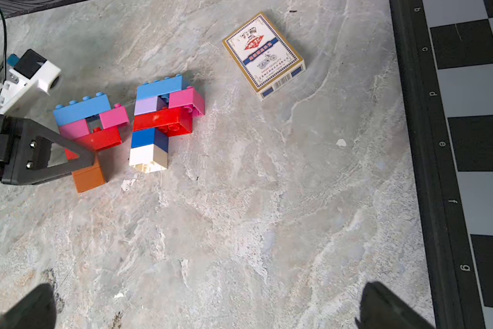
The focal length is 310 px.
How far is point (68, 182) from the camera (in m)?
0.409
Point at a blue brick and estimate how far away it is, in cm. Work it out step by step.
Location: (89, 108)
Endpoints: (55, 118), (109, 101)
Size in pixels = sqrt((109 - 55)^2 + (118 - 101)^2) = 57 px
True size: about 7.1 cm
Depth = focal length * true size / size in pixels = 310 * 7.1 / 57 = 38.6 cm
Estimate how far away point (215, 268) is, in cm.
29.5
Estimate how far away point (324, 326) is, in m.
0.247
